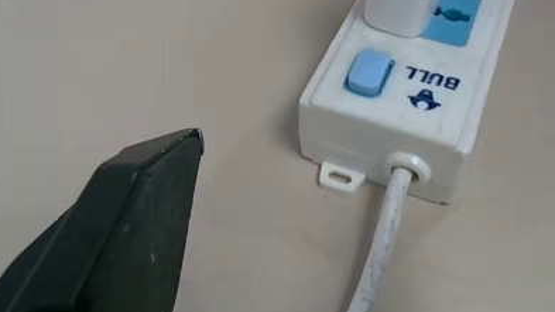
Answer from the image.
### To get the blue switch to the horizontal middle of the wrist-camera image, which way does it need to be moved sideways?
left

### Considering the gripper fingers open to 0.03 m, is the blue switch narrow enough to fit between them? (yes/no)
yes

